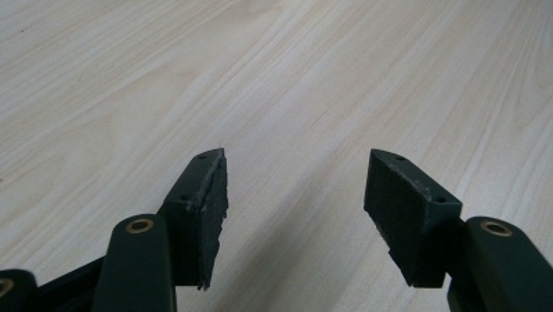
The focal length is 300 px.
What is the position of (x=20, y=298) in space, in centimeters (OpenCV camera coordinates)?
(-4.5, 2.5, 5.2)

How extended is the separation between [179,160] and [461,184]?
0.150m

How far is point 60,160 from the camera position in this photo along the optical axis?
0.150 meters

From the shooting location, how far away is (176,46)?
0.187 m

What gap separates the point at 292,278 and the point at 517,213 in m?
0.121

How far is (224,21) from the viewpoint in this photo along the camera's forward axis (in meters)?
0.200

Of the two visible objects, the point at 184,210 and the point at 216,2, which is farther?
the point at 216,2

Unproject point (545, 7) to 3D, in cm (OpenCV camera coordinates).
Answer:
(20.3, -11.2, 22.8)

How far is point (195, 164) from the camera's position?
0.303 ft

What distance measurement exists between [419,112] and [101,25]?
20.7 centimetres

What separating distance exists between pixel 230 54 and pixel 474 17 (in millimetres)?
181

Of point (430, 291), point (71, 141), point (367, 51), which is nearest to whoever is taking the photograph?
point (430, 291)

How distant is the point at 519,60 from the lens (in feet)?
0.665

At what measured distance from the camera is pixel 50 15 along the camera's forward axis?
19.1 centimetres

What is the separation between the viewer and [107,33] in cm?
18.8

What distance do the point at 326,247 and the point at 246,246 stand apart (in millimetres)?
38

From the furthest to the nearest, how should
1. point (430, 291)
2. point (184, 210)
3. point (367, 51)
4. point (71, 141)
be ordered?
point (367, 51)
point (71, 141)
point (430, 291)
point (184, 210)

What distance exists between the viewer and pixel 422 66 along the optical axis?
194mm

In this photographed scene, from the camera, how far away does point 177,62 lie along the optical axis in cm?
18.2

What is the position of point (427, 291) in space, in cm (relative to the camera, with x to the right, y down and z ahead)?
(6.8, 6.1, 13.6)

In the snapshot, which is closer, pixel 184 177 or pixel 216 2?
pixel 184 177

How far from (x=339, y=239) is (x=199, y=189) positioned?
0.089 metres

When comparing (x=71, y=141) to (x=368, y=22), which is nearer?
(x=71, y=141)
